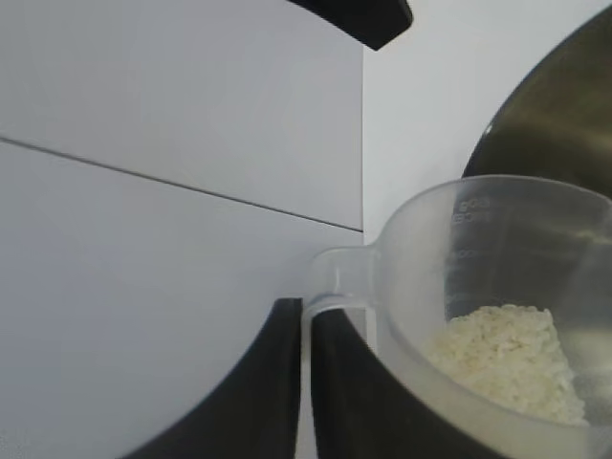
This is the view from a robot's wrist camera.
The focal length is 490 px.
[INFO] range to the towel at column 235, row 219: towel not visible
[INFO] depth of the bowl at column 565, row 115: 24 cm
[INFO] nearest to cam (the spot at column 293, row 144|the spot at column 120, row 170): the spot at column 120, row 170
